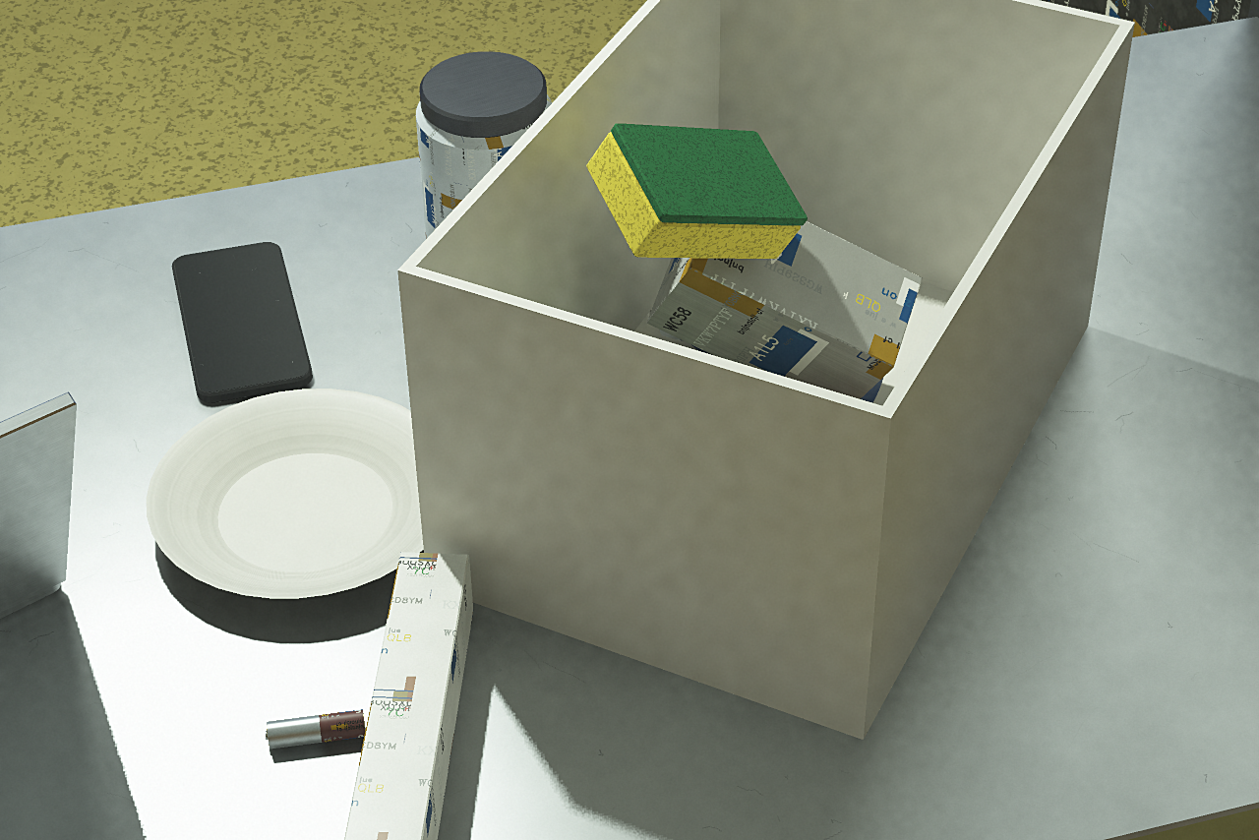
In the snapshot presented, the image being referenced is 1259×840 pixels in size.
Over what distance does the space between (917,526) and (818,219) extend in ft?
1.219

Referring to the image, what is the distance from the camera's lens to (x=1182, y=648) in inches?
49.25

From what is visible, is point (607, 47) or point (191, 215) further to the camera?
point (191, 215)

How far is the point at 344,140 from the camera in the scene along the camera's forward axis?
9.106 feet

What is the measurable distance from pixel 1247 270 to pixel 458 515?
1.888 feet

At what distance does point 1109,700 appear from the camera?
4.013ft

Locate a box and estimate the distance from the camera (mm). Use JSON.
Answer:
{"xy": [794, 311], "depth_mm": 1277}

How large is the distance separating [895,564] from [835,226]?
393mm

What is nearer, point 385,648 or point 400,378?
point 385,648

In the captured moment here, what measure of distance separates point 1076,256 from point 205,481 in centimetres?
52.3

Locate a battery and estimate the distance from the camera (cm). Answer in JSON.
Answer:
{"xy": [315, 729], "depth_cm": 119.7}

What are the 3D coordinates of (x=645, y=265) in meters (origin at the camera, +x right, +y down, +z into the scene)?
(0.010, -0.096, 1.441)

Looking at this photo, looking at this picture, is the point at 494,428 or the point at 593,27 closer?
the point at 494,428

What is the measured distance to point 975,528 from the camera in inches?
51.79

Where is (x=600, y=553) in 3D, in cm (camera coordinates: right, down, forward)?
(-1.5, 6.9, 120.8)

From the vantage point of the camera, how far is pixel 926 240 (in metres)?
1.469

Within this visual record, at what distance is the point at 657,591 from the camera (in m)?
1.207

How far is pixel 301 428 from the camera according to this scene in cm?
137.7

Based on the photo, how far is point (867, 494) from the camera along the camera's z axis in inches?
43.15
